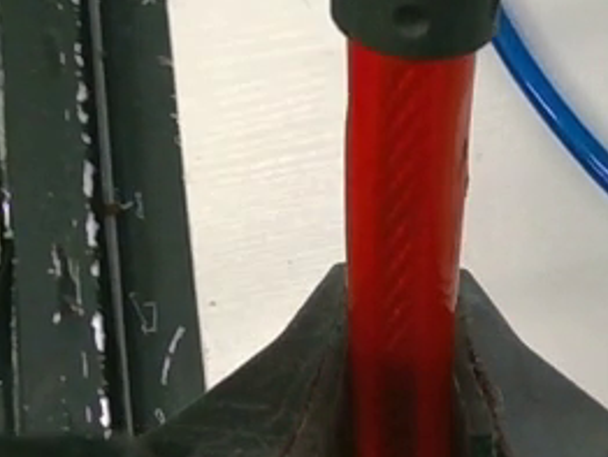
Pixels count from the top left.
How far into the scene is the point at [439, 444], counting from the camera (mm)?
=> Depth: 115 millimetres.
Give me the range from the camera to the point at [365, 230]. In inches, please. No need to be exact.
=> 4 inches, roughly.
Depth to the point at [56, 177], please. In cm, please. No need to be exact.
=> About 44 centimetres.
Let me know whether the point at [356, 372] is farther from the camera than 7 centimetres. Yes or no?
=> yes
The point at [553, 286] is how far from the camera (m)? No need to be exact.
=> The point at [553, 286] sits about 0.37 metres away.
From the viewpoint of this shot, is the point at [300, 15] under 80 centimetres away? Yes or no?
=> yes
